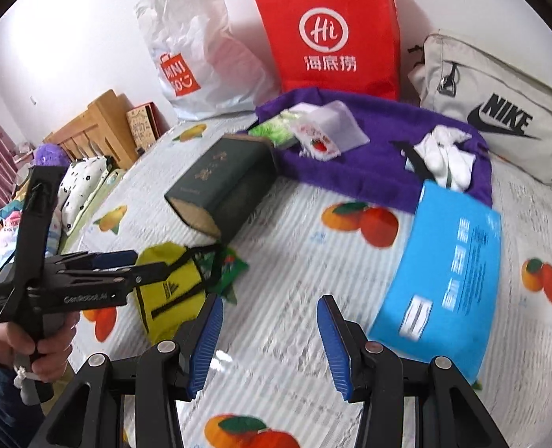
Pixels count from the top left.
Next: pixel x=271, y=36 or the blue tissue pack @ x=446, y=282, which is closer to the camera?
the blue tissue pack @ x=446, y=282
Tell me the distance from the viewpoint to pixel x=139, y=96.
roughly 28.6 inches
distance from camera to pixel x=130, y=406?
roughly 6.3 inches
